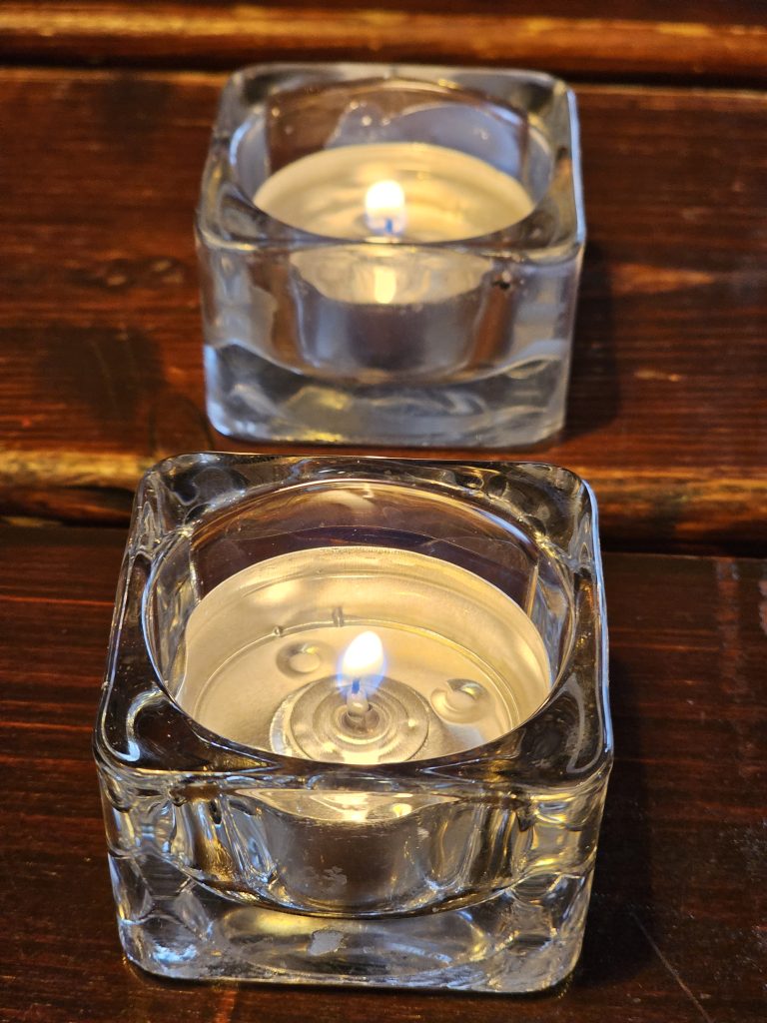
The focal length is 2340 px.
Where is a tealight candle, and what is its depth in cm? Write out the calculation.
Pixel: (359, 703)
Opposite edges: (341, 908), (372, 546)
Span in the image = √((372 - 341)² + (908 - 546)²) = 363 px
Physical span ≈ 3.9 cm
Depth = focal length · physical span / span in the image = 2340 · 3.9 / 363 = 25.1 cm
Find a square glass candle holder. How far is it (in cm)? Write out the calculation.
Pixel: (357, 720)
Opposite edges: (341, 982), (370, 459)
Span in the image = √((370 - 341)² + (982 - 459)²) = 524 px
Physical span ≈ 5.2 cm
Depth = focal length · physical span / span in the image = 2340 · 5.2 / 524 = 23.2 cm
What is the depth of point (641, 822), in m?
0.244
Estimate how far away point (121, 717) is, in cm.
22.4
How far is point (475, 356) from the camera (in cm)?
29.3
